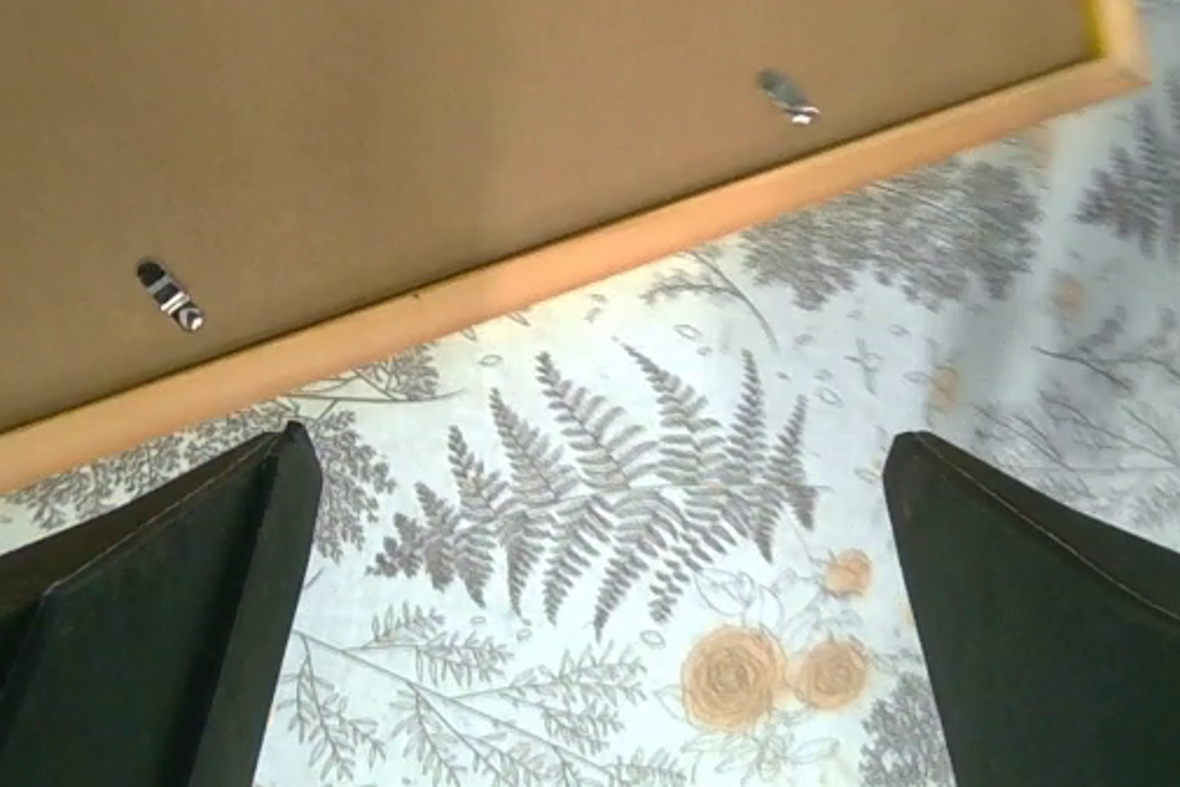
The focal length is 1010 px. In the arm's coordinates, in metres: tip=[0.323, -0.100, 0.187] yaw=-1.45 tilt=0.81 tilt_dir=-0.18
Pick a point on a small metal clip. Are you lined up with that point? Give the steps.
Small metal clip: at (174, 300)
Spot straight below the gripper: (448, 322)
Gap right in the picture ≈ -0.078 m
Gap up in the picture ≈ 0.007 m
Picture right, in the arm's axes = (cos(yaw), sin(yaw)) = (cos(-1.45), sin(-1.45)) = (0.121, -0.993)
Picture up, in the arm's axes = (-sin(yaw), cos(yaw)) = (0.993, 0.121)
Move = gap right × picture right + gap up × picture up = -0.078 × (0.121, -0.993) + 0.007 × (0.993, 0.121) = (-0.002, 0.078) m
New position = tip + move = (0.323, -0.100) + (-0.002, 0.078) = (0.321, -0.022) m
Length of the move = √((-0.002)² + 0.078²) = 0.078 m
Lined up (within 0.02 m)? 0.078 ≥ 0.02, so no
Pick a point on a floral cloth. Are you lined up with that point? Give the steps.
Floral cloth: at (606, 680)
Spot straight below the gripper: (448, 322)
Gap right in the picture ≈ 0.055 m
Gap up in the picture ≈ -0.130 m
Picture right, in the arm's axes = (cos(yaw), sin(yaw)) = (cos(-1.45), sin(-1.45)) = (0.121, -0.993)
Picture up, in the arm's axes = (-sin(yaw), cos(yaw)) = (0.993, 0.121)
Move = gap right × picture right + gap up × picture up = 0.055 × (0.121, -0.993) + (-0.130) × (0.993, 0.121) = (-0.122, -0.070) m
New position = tip + move = (0.323, -0.100) + (-0.122, -0.070) = (0.201, -0.170) m
Length of the move = √((-0.122)² + (-0.070)²) = 0.141 m
Lined up (within 0.02 m)? 0.141 ≥ 0.02, so no
